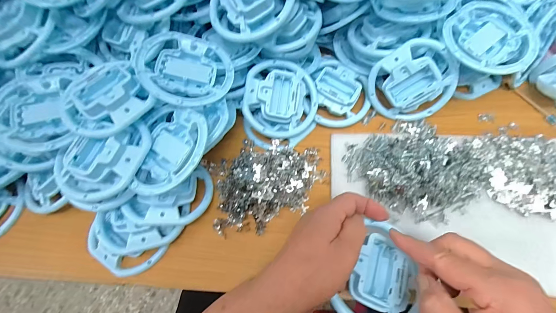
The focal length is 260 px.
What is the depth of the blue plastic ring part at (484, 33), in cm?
31.8
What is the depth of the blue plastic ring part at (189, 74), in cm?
31.2
